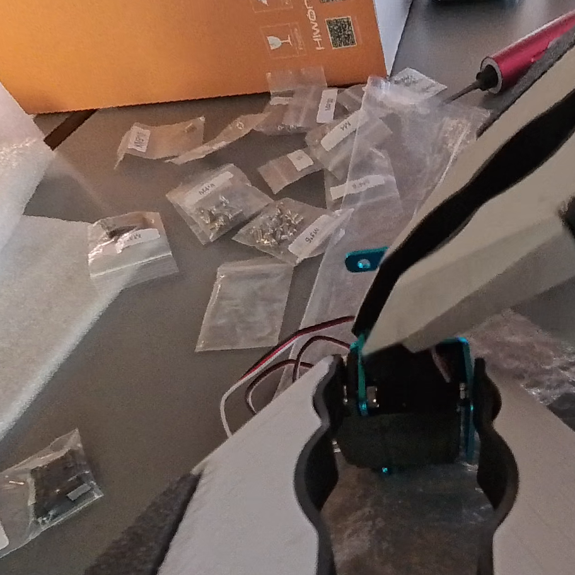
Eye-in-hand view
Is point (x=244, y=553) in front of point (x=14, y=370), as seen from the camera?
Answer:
yes
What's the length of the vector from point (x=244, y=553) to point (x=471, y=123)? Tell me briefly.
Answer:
A straight line from point (x=244, y=553) to point (x=471, y=123) would be 11.3 in long.
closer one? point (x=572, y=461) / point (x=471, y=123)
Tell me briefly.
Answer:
Comparing point (x=572, y=461) and point (x=471, y=123), the smaller distance from the camera belongs to point (x=572, y=461).
